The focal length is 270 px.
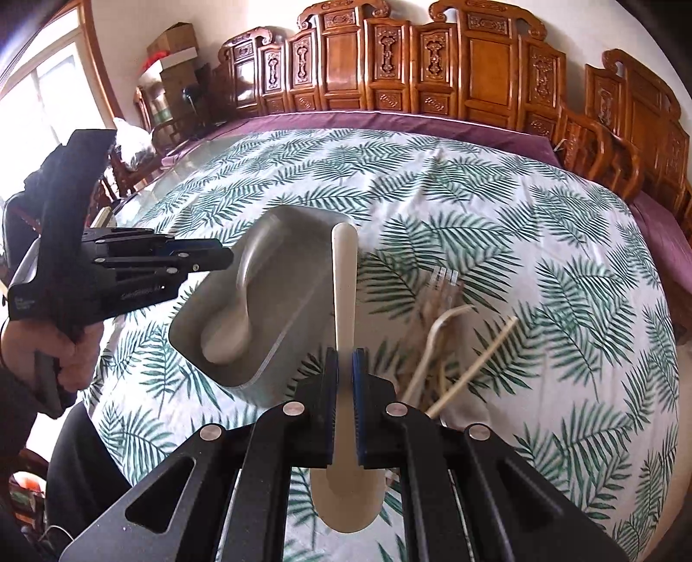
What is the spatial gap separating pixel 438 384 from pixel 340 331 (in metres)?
0.133

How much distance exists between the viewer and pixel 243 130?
1177 millimetres

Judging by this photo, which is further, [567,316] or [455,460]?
[567,316]

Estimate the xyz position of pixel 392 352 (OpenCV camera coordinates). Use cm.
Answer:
(4.3, 5.5, 23.5)

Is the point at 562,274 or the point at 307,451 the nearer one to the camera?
the point at 307,451

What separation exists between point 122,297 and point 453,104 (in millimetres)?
1279

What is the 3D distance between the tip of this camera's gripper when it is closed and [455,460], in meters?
0.075

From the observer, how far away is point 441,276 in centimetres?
27.7

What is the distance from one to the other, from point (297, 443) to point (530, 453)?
212mm

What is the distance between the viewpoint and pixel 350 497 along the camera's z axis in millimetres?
106

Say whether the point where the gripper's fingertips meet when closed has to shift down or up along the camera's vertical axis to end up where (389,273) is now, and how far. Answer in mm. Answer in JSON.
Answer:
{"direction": "up", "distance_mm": 57}

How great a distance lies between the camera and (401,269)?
292 millimetres

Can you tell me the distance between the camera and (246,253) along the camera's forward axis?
0.936 feet

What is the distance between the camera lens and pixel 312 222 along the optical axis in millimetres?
309

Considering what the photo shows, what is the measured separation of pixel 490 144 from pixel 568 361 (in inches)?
32.88

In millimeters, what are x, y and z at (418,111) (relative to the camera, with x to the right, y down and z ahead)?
(341, -828, 984)

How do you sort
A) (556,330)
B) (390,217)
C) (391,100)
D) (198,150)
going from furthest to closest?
(391,100), (198,150), (390,217), (556,330)

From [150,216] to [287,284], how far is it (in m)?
0.491

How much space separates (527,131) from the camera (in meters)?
0.780

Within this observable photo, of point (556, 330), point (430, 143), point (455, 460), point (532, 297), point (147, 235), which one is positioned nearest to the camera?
point (455, 460)

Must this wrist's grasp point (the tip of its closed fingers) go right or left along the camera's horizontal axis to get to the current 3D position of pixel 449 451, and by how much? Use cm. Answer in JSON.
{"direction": "right", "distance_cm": 3.0}

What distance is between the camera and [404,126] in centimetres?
86.0

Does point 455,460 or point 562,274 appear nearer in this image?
point 455,460

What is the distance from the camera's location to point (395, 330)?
0.248 metres

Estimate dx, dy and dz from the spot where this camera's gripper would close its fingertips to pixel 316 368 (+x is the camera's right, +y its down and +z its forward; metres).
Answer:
(-0.027, 0.034, 0.108)

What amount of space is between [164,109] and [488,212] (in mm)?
2063

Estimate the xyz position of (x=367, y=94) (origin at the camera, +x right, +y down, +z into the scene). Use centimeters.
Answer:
(11.1, -95.5, 103.2)
